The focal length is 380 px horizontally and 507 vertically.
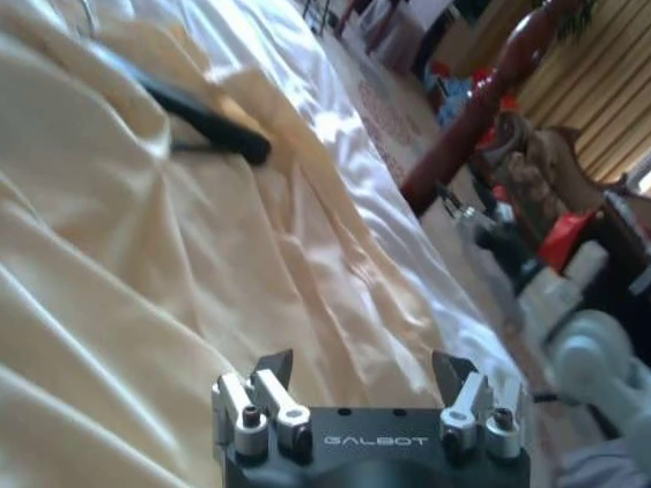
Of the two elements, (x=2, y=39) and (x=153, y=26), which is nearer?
(x=2, y=39)

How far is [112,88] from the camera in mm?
435

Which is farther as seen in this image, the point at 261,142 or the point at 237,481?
the point at 261,142

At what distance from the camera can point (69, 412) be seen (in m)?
0.268

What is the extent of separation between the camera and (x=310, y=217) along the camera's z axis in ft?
1.808

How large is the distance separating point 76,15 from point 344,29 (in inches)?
132.02

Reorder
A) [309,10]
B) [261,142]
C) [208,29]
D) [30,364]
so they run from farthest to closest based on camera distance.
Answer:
[309,10]
[208,29]
[261,142]
[30,364]

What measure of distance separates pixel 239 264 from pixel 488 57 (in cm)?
515.6

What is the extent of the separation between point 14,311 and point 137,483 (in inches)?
4.99

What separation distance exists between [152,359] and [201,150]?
0.248 m

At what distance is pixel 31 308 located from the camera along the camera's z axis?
0.283 metres

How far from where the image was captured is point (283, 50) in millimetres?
814

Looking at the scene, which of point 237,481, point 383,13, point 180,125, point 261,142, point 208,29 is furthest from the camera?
point 383,13

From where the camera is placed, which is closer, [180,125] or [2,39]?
[2,39]

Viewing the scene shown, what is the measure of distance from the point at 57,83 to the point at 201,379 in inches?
10.55

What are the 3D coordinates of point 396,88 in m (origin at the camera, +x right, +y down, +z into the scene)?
(0.697, -1.150, 3.650)

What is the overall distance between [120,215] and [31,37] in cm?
18.0

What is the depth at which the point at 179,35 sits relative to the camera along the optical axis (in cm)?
57.7

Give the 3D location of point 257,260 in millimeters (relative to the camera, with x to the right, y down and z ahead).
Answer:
(-82, 15, 460)

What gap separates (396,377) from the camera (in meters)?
0.431

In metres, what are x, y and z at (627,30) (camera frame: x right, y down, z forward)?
(3.250, -1.724, 3.836)

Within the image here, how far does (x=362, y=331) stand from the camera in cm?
45.0

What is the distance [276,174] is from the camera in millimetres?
570
